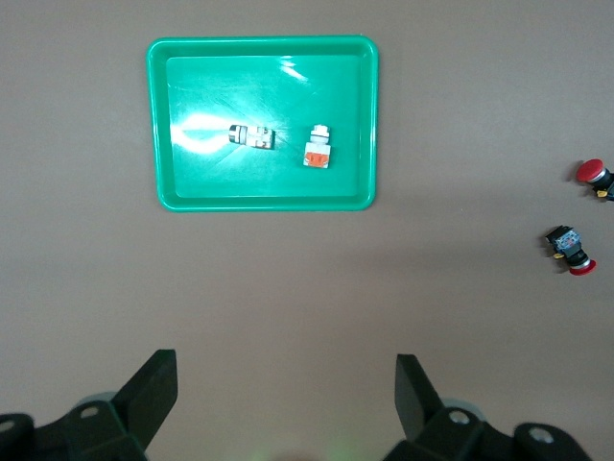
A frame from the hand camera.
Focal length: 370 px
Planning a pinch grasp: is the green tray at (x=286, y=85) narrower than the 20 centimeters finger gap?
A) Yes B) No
B
